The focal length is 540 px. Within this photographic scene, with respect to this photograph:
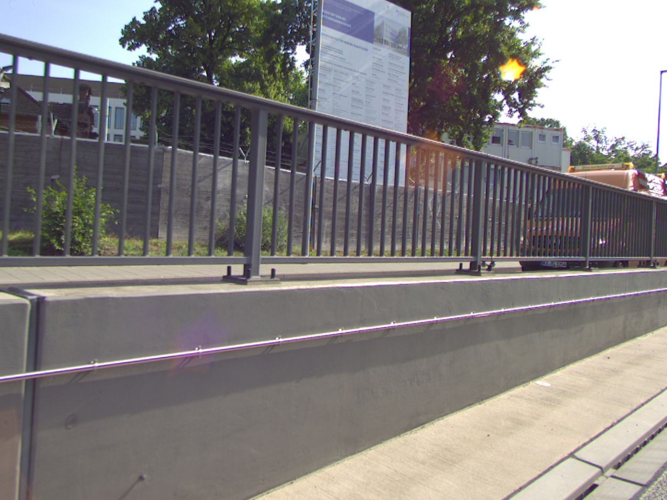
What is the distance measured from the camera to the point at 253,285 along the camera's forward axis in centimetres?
861

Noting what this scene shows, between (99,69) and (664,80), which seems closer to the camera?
(99,69)

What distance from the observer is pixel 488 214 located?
4.90 metres

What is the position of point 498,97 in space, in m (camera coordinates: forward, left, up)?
(30.62, -9.00, 8.10)

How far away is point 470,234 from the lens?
4.71 metres

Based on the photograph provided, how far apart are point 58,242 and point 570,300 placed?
760cm

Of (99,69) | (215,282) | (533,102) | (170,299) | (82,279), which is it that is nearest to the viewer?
(99,69)

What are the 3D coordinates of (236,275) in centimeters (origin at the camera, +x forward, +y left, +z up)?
(927, 170, -43)

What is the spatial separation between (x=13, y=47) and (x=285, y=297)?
5.33 metres

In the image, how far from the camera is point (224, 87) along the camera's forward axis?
8.94 feet

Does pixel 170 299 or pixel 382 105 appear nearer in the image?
pixel 170 299

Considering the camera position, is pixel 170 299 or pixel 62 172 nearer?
pixel 170 299

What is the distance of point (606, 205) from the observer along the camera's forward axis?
22.9 feet

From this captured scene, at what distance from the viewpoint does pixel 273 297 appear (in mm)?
7012

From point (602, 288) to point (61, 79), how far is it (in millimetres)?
5947

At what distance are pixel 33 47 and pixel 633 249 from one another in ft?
25.5

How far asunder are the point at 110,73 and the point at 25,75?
0.37 meters

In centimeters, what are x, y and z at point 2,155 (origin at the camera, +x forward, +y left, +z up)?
(1053, 691, 189)

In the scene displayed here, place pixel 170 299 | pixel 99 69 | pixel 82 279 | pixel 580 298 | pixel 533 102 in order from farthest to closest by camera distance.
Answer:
pixel 533 102
pixel 82 279
pixel 170 299
pixel 580 298
pixel 99 69

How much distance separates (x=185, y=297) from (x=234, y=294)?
2.44 feet

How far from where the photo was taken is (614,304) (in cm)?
657

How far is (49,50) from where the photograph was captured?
82.0 inches

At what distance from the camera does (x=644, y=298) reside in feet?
24.2
